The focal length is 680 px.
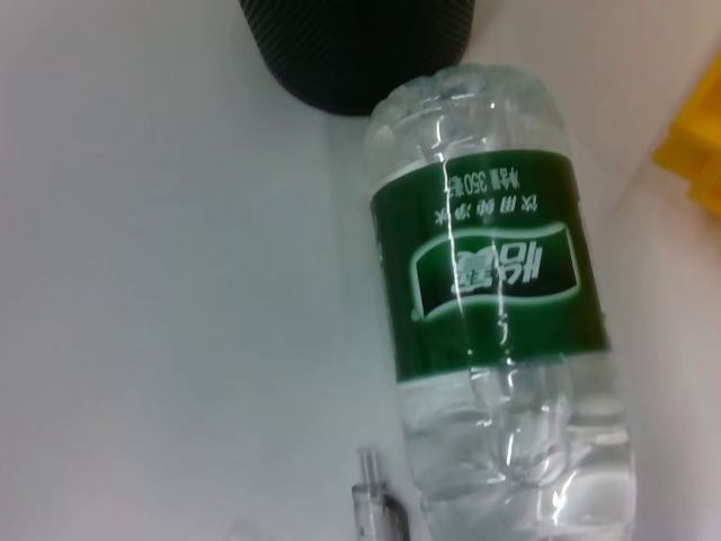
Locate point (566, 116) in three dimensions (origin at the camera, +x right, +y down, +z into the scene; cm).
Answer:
(6.8, -5.3, 23.6)

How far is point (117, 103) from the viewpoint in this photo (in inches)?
9.81

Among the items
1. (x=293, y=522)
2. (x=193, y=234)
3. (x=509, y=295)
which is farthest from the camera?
(x=193, y=234)

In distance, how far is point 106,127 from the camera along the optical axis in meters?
0.247

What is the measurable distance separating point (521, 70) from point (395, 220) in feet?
0.306

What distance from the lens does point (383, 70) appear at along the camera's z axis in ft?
0.717

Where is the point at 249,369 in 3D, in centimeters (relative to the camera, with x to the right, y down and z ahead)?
(-3.9, 3.2, 22.3)

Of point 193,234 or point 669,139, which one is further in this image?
point 193,234

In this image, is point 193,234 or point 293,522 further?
point 193,234

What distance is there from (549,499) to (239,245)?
0.130m

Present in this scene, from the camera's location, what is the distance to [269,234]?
0.234 metres

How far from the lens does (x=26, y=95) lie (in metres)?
0.252

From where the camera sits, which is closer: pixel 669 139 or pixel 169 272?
pixel 669 139

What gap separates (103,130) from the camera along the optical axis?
24.7 centimetres

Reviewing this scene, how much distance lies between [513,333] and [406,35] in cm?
9.7

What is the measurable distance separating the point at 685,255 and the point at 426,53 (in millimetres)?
106

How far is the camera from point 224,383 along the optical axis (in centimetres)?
22.3

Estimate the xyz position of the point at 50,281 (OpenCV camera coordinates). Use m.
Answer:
(-0.109, 0.003, 0.235)

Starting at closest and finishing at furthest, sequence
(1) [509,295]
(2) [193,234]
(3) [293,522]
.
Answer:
(1) [509,295]
(3) [293,522]
(2) [193,234]

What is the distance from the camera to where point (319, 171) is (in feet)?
0.780

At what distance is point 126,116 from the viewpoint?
0.812ft

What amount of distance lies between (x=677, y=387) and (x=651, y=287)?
0.032 m

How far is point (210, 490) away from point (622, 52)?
202mm
